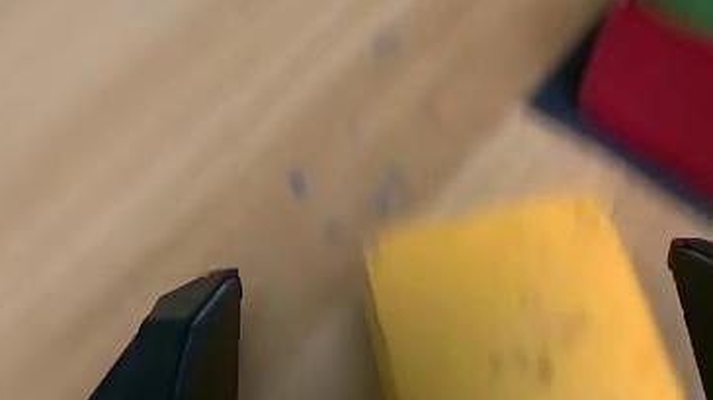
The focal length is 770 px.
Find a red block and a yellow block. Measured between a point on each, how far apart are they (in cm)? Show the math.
Red block: pixel (708, 110), depth ≈ 14.6 cm
Yellow block: pixel (522, 354), depth ≈ 11.0 cm
Offset in the image plane ≈ 6.0 cm
Depth offset = 14.6 − 11.0 = 3.6 cm
Straight-line distance = √(offset in the image plane² + depth offset²) = √(6.0² + 3.6²) = 7.0 cm
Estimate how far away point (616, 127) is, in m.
0.168
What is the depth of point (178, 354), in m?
0.094
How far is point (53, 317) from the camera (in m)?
0.158
